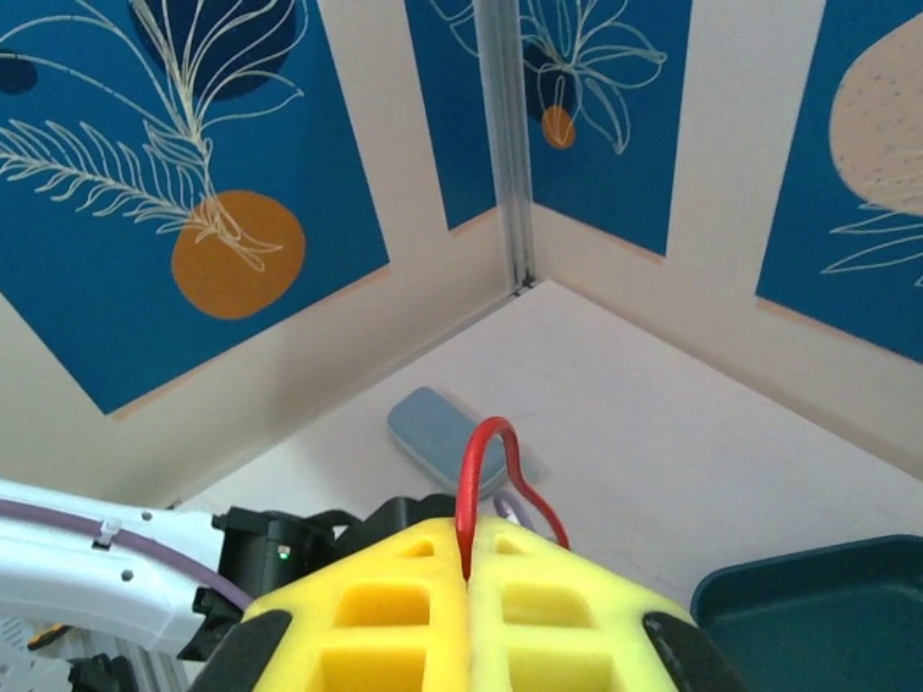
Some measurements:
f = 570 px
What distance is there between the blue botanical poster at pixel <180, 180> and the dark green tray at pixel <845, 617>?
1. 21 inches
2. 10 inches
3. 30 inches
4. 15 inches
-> 3
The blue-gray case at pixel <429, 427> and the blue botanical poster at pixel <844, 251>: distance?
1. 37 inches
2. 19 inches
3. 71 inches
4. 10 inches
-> 2
